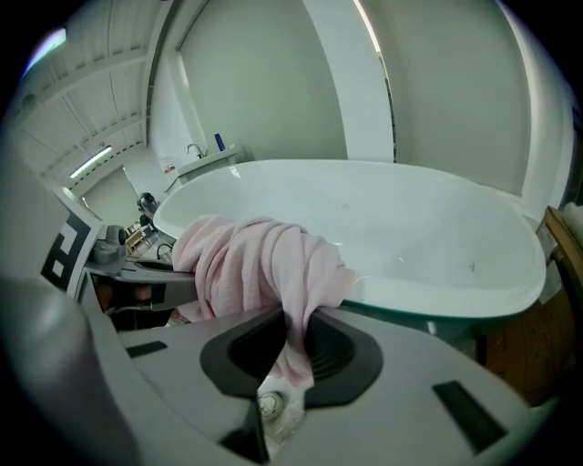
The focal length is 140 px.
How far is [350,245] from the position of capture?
698mm

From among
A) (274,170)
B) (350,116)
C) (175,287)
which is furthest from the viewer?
(274,170)

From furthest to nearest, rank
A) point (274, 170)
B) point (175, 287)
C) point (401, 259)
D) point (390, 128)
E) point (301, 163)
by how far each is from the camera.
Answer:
point (274, 170)
point (301, 163)
point (401, 259)
point (390, 128)
point (175, 287)

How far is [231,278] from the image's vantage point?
111 mm

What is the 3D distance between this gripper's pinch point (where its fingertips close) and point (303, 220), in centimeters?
70.9

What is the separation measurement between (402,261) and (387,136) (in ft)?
1.840

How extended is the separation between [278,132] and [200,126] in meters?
1.200

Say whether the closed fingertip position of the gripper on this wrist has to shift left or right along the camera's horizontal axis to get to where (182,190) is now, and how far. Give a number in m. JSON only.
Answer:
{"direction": "left", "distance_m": 0.564}

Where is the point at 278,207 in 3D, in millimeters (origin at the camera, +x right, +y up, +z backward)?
(-93, 183, -830)

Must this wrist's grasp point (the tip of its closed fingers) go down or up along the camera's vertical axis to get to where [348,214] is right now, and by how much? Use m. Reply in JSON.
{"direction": "up", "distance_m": 0.170}

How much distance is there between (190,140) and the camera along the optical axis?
118.7cm

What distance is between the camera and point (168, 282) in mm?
95

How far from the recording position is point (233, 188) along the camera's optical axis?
80.8 centimetres

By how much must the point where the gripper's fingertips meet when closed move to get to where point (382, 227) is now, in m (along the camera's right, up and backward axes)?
(0.425, 0.104, -0.478)

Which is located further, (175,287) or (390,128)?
(390,128)

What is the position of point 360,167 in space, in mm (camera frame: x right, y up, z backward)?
(295, 309, -537)

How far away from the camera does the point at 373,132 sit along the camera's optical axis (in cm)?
44.2

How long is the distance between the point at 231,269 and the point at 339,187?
2.109 feet

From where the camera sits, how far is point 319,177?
66.0cm

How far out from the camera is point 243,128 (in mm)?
933

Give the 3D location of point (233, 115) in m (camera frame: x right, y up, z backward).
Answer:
(-0.507, 1.044, -0.886)

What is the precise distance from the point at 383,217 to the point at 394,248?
16.3cm

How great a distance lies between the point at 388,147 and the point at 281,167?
557 mm

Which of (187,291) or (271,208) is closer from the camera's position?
(187,291)

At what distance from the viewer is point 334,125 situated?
60.8 centimetres

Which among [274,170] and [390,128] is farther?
[274,170]

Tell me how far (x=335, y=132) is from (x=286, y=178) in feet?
1.259
